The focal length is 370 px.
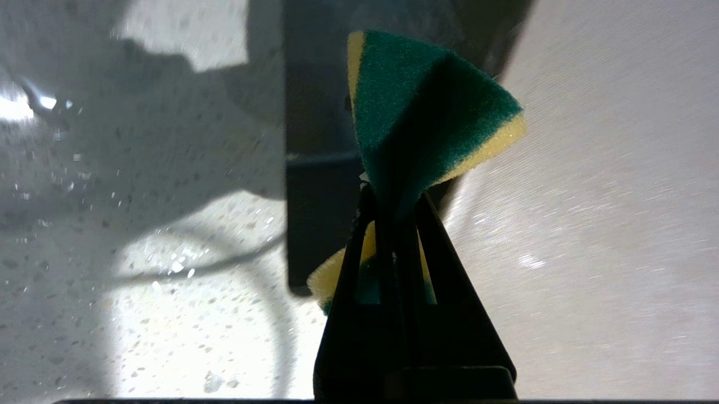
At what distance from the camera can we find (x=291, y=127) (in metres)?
0.18

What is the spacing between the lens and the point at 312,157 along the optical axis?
7.49 inches

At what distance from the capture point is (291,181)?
0.19m

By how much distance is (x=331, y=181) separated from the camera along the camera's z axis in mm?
200
